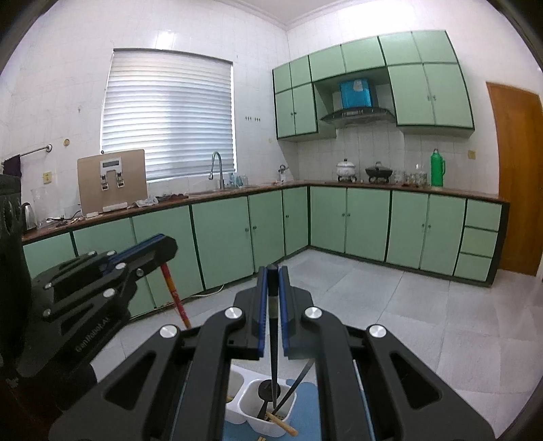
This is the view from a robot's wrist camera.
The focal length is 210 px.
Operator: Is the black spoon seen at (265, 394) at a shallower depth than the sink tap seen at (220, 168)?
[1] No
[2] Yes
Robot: 2
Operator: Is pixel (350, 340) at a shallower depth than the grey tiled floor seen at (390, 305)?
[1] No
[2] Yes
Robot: 2
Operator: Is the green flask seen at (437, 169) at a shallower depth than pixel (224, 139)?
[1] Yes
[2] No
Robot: 1
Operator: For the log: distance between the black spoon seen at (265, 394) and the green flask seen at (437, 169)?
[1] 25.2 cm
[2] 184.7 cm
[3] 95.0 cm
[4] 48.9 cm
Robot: 2
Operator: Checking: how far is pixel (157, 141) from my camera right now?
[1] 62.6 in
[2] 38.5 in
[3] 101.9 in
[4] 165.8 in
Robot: 1
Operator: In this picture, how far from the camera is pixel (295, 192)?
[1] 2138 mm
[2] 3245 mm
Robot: 1
